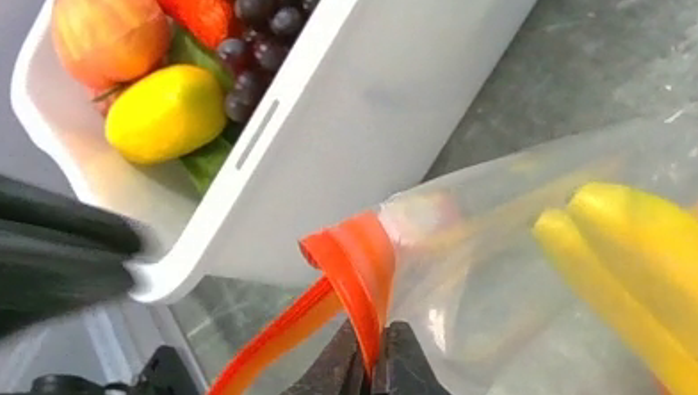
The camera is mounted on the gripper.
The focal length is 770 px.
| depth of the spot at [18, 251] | 167 millimeters |
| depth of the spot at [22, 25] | 626 millimeters |
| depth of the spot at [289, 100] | 352 millimeters |
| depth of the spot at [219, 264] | 397 millimeters |
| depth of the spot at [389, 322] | 138 millimeters |
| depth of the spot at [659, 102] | 386 millimeters |
